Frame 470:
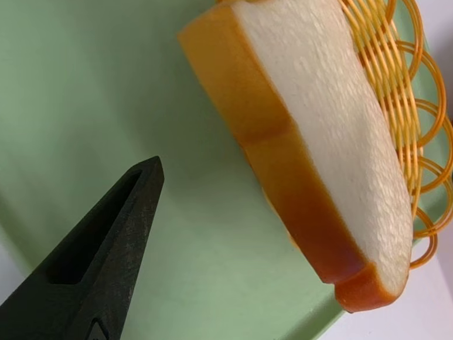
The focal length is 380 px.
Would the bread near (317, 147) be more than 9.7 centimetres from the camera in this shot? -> Yes
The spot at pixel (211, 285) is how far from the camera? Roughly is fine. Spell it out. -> Twenty centimetres
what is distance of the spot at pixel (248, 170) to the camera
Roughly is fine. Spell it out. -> Twenty-one centimetres
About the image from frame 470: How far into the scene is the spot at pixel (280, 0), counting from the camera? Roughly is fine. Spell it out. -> Thirteen centimetres
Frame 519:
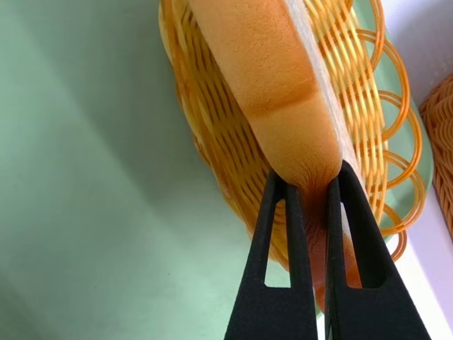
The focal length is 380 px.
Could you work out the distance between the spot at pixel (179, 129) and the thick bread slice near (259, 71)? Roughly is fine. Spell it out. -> Ten centimetres
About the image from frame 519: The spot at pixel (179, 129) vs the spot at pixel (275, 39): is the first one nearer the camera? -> No
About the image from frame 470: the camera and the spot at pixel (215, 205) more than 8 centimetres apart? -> Yes
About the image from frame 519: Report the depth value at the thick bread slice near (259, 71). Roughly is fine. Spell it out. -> Ten centimetres
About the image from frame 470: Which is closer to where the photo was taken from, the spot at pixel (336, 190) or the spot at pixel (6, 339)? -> The spot at pixel (6, 339)
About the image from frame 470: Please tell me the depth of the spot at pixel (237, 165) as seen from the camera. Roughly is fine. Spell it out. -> Twenty centimetres
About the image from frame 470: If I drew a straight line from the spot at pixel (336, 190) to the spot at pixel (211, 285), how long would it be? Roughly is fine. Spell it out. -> Ten centimetres
